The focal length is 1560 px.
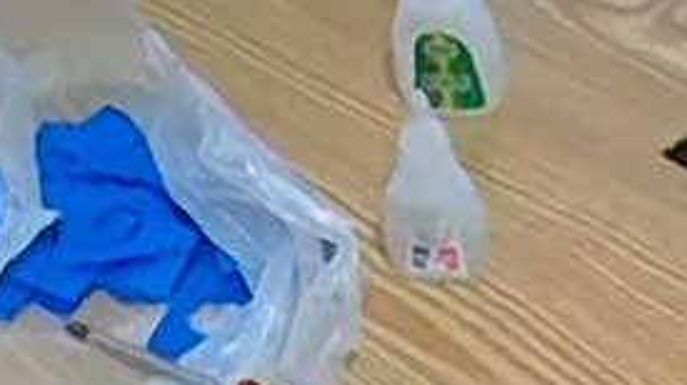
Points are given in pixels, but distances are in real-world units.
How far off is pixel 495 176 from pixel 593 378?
0.104m

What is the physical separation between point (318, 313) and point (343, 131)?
0.442 feet

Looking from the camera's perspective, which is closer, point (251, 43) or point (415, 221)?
point (415, 221)

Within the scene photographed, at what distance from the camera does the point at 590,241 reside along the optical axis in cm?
55.3

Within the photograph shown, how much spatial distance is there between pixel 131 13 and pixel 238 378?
15.1 cm

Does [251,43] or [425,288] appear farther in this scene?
[251,43]

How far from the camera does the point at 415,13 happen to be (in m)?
0.587

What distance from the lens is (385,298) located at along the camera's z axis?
0.546m

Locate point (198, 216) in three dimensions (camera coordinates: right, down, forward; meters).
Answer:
(-0.050, 0.008, 0.554)

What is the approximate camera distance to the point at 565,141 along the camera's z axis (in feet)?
1.952

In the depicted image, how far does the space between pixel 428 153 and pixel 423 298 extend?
0.058 m

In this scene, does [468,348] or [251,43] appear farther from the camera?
[251,43]

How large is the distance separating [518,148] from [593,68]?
0.057m

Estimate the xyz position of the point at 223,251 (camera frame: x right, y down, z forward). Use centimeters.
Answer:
(-4.2, 2.1, 55.3)

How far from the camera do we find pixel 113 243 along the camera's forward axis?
22.16 inches

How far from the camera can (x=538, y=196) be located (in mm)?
574

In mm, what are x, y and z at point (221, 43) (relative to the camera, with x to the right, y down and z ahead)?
(-51, -62, 664)

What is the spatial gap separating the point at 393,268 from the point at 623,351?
0.297 ft

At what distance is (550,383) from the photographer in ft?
1.665

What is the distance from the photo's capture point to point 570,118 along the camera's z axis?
60.6cm

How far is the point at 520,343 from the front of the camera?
52.4 centimetres
